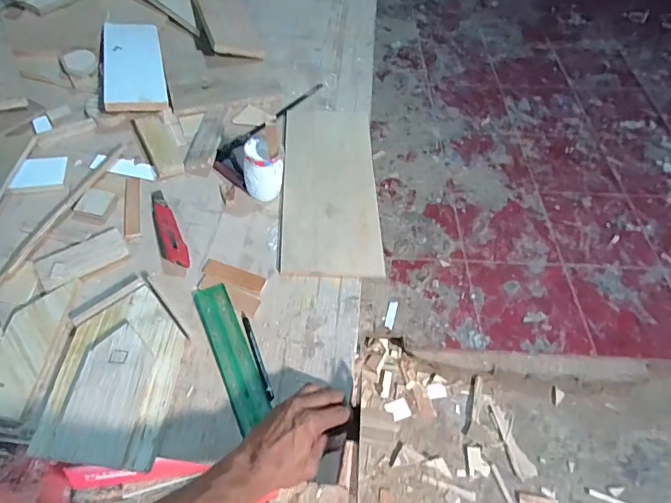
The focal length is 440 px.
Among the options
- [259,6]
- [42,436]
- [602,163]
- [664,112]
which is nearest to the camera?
[42,436]

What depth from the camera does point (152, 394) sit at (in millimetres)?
525

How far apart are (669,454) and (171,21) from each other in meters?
1.717

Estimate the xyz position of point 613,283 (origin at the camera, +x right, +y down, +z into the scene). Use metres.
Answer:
(0.846, 0.099, 1.459)

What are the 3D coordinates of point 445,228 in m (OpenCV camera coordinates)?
(0.362, -0.079, 1.529)

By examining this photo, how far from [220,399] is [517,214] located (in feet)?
4.377

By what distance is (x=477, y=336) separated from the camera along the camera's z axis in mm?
1301

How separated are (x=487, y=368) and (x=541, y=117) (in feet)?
3.790

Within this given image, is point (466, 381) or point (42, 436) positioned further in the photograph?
point (466, 381)

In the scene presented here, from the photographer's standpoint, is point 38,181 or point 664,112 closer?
point 38,181

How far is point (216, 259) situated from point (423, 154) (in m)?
1.241

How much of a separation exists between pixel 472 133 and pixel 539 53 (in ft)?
2.382

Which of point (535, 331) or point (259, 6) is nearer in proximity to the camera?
point (259, 6)

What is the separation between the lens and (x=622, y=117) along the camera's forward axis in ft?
6.461

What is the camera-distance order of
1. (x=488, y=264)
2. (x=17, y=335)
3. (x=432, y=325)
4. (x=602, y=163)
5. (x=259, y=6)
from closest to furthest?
1. (x=17, y=335)
2. (x=259, y=6)
3. (x=432, y=325)
4. (x=488, y=264)
5. (x=602, y=163)

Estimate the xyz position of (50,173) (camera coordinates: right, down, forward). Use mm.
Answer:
(-489, -133, 702)

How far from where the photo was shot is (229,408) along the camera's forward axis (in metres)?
0.548

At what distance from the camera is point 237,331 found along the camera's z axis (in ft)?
1.975

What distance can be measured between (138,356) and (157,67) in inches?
24.16

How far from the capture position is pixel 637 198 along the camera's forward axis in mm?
1684

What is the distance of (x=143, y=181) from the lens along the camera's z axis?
0.727 metres

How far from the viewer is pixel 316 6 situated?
1.117 metres

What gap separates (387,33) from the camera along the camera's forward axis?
2191 millimetres
